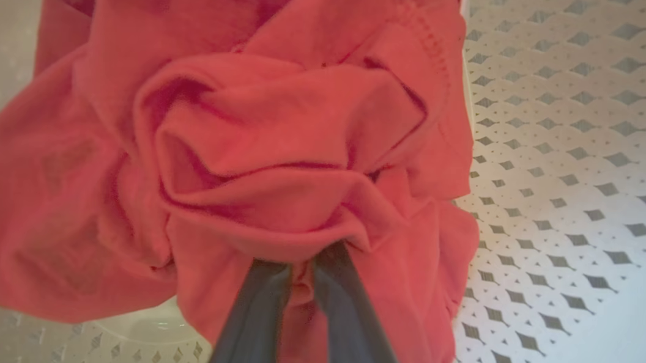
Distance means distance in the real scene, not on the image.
the point at (510, 123) to the point at (490, 283) dist	7.6 cm
distance camera to the point at (633, 220)	11.0 cm
the point at (490, 283) vs the point at (569, 110) closest	The point at (569, 110)
the point at (8, 360) distance to camera	11.7 cm
the point at (580, 274) z distance from camera	12.1 cm
